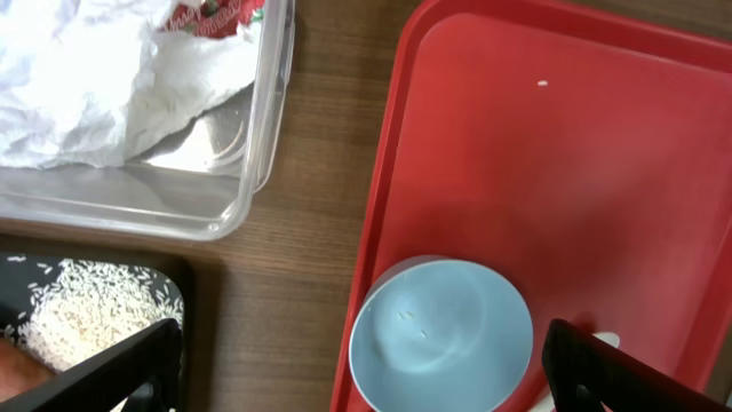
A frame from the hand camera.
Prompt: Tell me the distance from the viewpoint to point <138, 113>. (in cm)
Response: roughly 19.9 centimeters

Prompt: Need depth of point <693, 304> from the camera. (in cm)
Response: roughly 29.9 centimeters

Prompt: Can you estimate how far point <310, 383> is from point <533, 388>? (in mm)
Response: roughly 181 millimeters

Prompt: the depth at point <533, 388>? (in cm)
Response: roughly 30.1 centimeters

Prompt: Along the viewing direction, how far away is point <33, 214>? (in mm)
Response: roughly 177 millimeters

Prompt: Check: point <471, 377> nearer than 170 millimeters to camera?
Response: no

